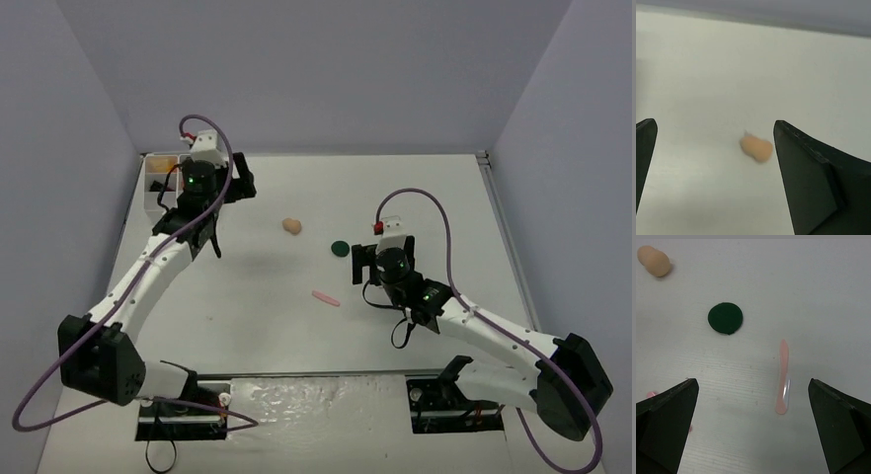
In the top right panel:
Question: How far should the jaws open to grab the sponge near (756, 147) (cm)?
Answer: Approximately 3.5 centimetres

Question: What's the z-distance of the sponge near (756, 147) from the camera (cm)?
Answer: Approximately 38.6 centimetres

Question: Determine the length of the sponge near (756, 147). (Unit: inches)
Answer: Approximately 2.3 inches

